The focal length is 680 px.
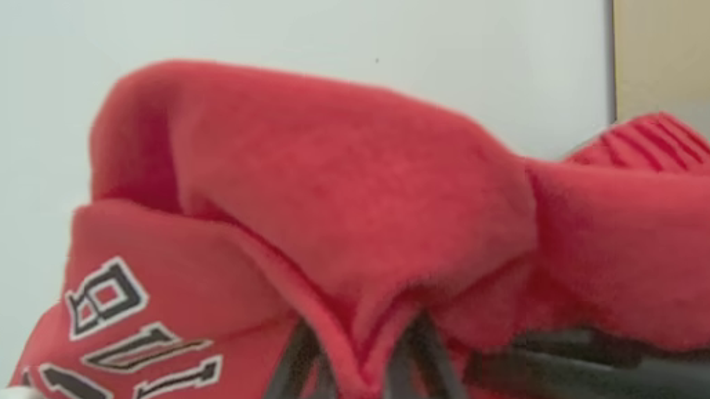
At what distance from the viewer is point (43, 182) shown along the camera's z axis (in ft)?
1.856

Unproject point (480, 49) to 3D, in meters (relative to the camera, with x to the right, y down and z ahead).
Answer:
(0.194, -0.233, 1.083)

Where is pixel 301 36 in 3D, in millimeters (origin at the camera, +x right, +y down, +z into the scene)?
(-62, -186, 799)

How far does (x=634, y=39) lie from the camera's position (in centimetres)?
140.9

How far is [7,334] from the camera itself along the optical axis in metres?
0.541

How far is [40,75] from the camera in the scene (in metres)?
0.563

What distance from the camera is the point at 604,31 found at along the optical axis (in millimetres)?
1447

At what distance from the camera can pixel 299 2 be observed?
0.791 m

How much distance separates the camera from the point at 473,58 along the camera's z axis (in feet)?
3.520

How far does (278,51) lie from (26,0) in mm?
285

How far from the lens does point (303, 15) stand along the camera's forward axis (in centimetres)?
80.0

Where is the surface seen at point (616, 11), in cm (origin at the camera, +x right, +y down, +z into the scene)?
(52.9, -37.8, 140.8)

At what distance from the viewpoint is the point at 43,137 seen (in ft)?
1.855
